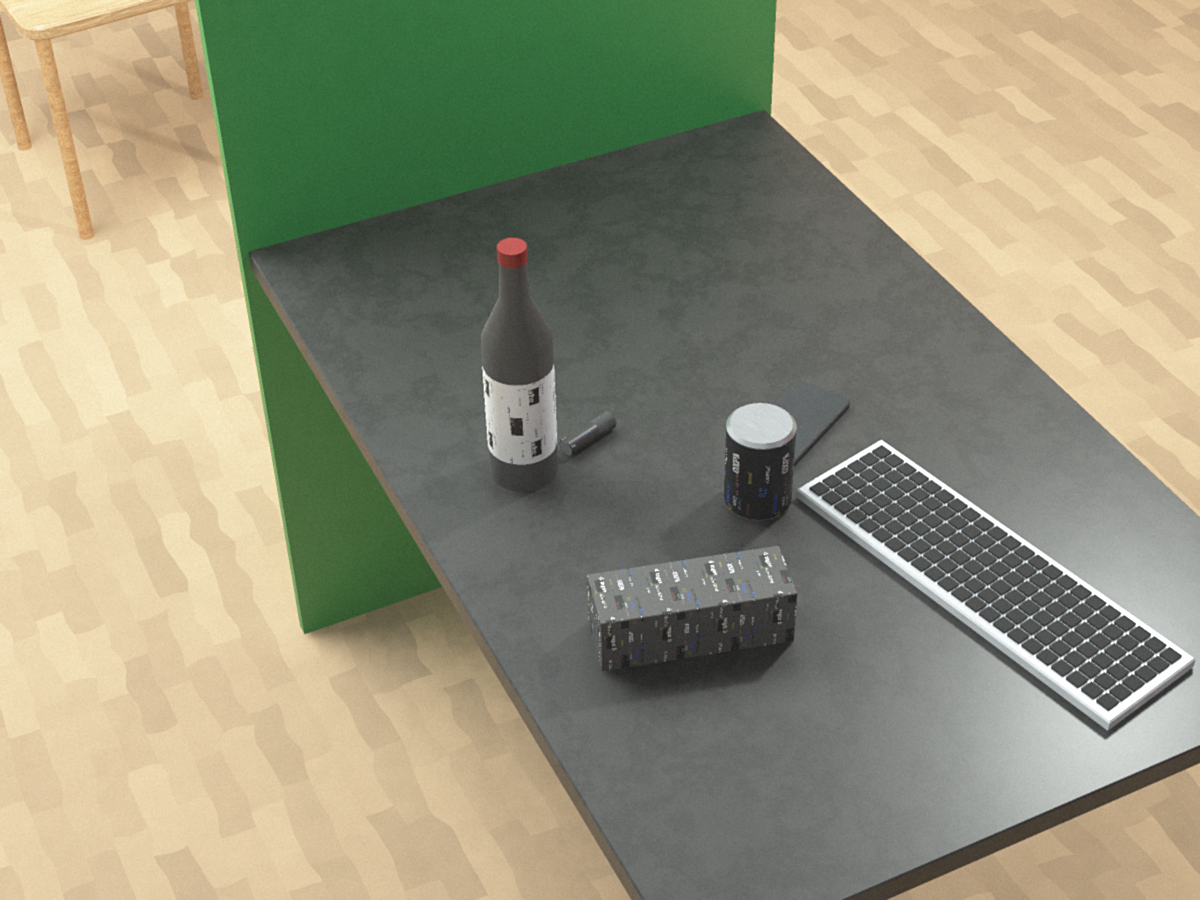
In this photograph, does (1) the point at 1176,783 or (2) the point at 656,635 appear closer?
(2) the point at 656,635

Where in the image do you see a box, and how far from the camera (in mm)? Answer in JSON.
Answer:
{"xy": [691, 608], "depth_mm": 1893}

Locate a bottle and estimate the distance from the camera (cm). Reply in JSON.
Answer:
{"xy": [519, 380], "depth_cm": 202.5}

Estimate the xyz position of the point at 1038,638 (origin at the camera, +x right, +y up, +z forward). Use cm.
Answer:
(43.7, -18.8, 192.5)

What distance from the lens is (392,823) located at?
2.67m

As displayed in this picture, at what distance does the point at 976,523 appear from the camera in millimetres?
2053

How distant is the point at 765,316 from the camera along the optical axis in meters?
2.36

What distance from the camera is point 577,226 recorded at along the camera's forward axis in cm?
251.5

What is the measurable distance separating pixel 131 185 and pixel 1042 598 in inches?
97.36

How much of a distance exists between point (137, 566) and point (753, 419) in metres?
1.37

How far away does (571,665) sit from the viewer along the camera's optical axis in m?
1.93

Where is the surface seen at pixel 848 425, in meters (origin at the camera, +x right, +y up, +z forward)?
(0.283, 0.028, 2.204)

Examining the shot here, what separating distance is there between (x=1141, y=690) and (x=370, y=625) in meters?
1.39

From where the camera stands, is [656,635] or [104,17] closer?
[656,635]

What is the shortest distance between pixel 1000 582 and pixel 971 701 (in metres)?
0.15

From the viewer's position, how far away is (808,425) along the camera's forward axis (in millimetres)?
2192

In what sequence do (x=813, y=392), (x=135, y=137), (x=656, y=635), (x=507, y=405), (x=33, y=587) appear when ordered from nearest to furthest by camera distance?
(x=656, y=635) < (x=507, y=405) < (x=813, y=392) < (x=33, y=587) < (x=135, y=137)

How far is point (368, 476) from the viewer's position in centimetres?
280.8

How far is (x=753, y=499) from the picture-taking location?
2062 millimetres
